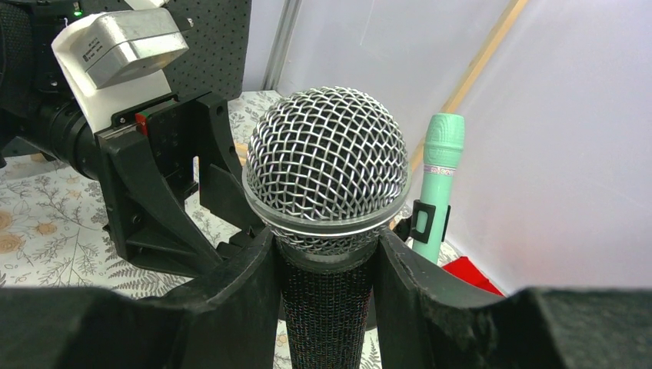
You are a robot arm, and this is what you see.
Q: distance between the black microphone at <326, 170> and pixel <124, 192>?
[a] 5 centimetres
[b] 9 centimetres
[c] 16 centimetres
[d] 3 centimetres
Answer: [c] 16 centimetres
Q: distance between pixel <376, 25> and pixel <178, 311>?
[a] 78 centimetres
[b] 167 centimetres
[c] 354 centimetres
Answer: [a] 78 centimetres
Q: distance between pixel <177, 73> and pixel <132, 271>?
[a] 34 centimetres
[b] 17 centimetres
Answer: [a] 34 centimetres
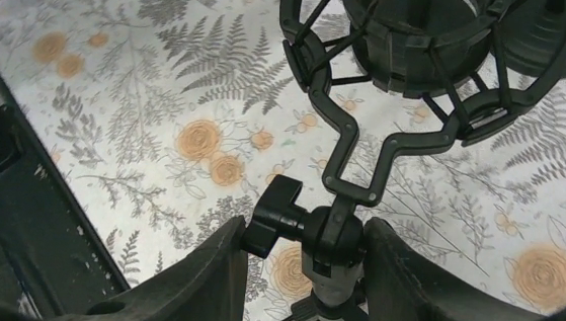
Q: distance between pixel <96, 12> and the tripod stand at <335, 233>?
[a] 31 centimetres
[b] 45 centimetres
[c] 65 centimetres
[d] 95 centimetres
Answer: [b] 45 centimetres
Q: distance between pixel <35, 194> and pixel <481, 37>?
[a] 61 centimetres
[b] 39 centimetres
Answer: [b] 39 centimetres
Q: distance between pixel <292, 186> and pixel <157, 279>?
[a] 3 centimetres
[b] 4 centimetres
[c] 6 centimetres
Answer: [c] 6 centimetres
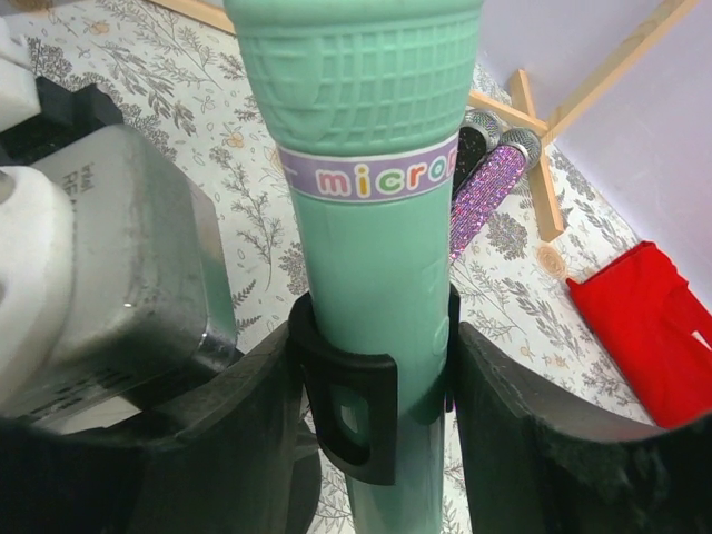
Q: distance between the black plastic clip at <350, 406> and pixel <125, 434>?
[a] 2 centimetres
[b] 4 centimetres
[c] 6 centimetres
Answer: [c] 6 centimetres
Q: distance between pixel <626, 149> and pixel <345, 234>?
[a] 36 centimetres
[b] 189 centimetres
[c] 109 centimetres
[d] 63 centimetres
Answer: [d] 63 centimetres
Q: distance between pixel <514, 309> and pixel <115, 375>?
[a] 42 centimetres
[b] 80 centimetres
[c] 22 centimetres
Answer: [a] 42 centimetres
